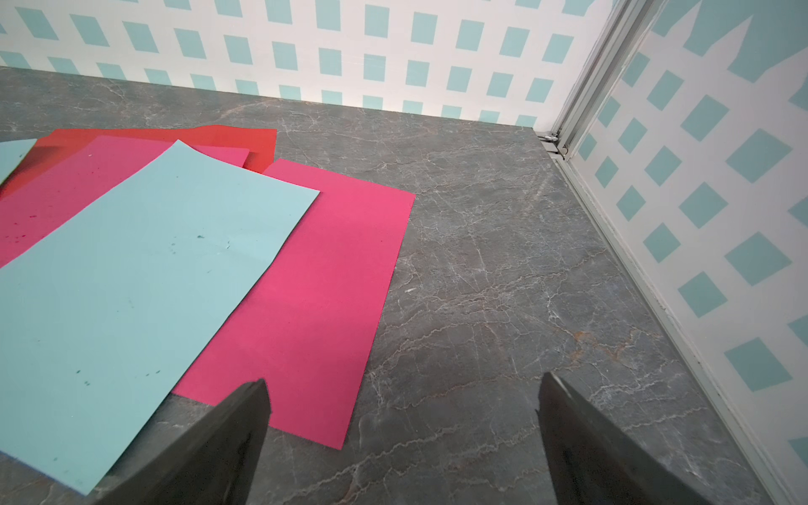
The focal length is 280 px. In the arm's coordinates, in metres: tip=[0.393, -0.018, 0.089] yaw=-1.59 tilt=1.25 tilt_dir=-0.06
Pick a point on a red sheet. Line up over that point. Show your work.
Red sheet: pixel (296, 337)
Going straight down, the gripper lands at: (381, 457)
Gap right in the picture: about -0.058 m
Gap up in the picture: about 0.058 m
Picture right, in the arm's axes = (cos(yaw), sin(yaw)) = (cos(-1.59), sin(-1.59)) = (-0.019, -1.000)
Picture up, in the arm's axes = (-sin(yaw), cos(yaw)) = (1.000, -0.019)
Move = gap right * picture right + gap up * picture up = -0.058 * (-0.019, -1.000) + 0.058 * (1.000, -0.019) = (0.059, 0.057) m
Target = tip + move = (0.393, -0.018) + (0.059, 0.057) = (0.452, 0.039) m
Distance to move = sqrt(0.059^2 + 0.057^2) = 0.082 m
Lined up already (within 0.02 m)? 0.082 >= 0.02, so no
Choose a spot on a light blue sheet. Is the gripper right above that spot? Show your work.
Light blue sheet: pixel (119, 297)
Going straight down, the gripper lands at: (381, 457)
Gap right in the picture: about -0.175 m
Gap up in the picture: about 0.075 m
Picture right, in the arm's axes = (cos(yaw), sin(yaw)) = (cos(-1.59), sin(-1.59)) = (-0.019, -1.000)
Picture up, in the arm's axes = (-sin(yaw), cos(yaw)) = (1.000, -0.019)
Move = gap right * picture right + gap up * picture up = -0.175 * (-0.019, -1.000) + 0.075 * (1.000, -0.019) = (0.078, 0.174) m
Target = tip + move = (0.393, -0.018) + (0.078, 0.174) = (0.471, 0.156) m
Distance to move = sqrt(0.078^2 + 0.174^2) = 0.191 m
Lined up (within 0.02 m)? 0.191 >= 0.02, so no
